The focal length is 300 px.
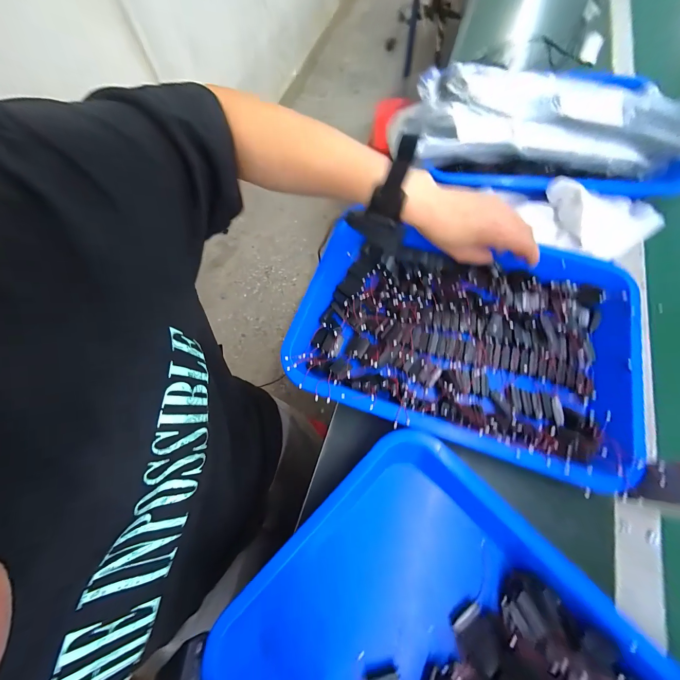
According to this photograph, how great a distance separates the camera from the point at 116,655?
0.21m

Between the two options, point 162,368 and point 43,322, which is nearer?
point 43,322

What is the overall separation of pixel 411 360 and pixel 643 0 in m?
1.67

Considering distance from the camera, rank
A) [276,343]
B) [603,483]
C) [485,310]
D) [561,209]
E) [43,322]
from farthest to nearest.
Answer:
[276,343] > [561,209] > [485,310] > [603,483] > [43,322]

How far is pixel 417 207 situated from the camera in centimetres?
29.6

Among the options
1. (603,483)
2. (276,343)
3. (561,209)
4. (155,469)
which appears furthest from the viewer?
(276,343)

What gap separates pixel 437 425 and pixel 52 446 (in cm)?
29.0

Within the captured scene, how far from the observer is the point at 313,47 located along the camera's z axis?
1860 mm

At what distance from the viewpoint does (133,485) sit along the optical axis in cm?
20.1

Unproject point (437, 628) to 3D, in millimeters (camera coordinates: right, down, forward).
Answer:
(89, 264, 273)

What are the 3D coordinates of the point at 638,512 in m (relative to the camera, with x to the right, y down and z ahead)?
(0.296, 0.171, 0.296)

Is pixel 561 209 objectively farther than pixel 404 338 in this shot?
Yes

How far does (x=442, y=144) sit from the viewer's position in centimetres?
41.2

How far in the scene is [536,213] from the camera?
0.43 metres

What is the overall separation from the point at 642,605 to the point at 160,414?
464 millimetres

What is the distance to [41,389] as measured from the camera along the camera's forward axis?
6.34 inches

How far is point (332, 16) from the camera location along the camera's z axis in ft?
5.69

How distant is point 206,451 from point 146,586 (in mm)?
100

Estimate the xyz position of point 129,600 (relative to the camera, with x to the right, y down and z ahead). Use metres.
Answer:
(-0.153, 0.189, 0.217)

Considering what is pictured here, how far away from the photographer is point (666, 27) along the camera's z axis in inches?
42.06

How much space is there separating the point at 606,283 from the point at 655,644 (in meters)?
0.34

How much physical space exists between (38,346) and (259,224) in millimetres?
1329
